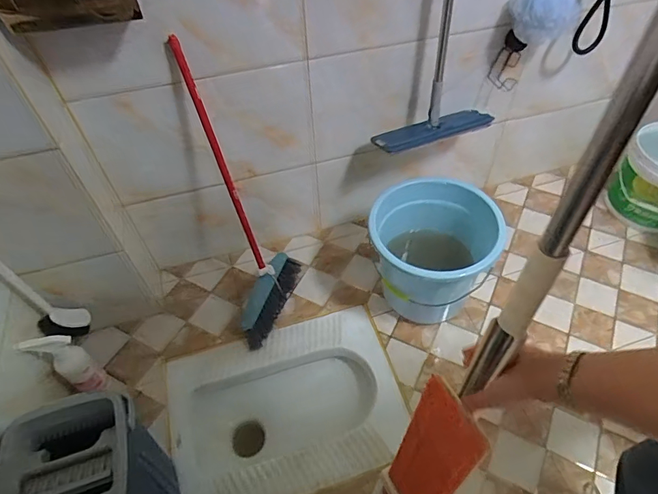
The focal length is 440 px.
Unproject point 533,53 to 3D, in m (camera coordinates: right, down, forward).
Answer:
(0.523, -0.494, 1.100)

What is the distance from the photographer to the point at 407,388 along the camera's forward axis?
107.8cm

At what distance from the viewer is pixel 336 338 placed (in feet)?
3.926

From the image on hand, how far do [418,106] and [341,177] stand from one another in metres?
0.290

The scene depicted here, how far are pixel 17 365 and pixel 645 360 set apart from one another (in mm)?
1135

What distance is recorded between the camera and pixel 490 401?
514mm

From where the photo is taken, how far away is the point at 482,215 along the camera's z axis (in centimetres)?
109.5

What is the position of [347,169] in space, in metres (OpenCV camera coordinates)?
(0.053, -0.223, 1.258)

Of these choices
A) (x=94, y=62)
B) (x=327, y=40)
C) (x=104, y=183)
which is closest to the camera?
(x=94, y=62)

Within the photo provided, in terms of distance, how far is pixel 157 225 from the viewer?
1.202 metres

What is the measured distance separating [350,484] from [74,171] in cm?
87.0

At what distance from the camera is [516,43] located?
42.26 inches

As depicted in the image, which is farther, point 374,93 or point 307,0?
point 374,93

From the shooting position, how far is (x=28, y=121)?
0.794 metres

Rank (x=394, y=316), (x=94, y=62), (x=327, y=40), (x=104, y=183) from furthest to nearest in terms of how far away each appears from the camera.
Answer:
(x=394, y=316) > (x=104, y=183) > (x=327, y=40) > (x=94, y=62)

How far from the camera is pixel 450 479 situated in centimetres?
63.6

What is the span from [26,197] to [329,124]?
0.677 metres

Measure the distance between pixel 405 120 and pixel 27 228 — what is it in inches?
36.06

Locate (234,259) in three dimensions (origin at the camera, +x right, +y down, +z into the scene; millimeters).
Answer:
(-297, 39, 1402)

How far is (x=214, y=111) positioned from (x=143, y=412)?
71.9 cm

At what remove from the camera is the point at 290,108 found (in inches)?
41.62

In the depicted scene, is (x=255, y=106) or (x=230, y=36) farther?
(x=255, y=106)
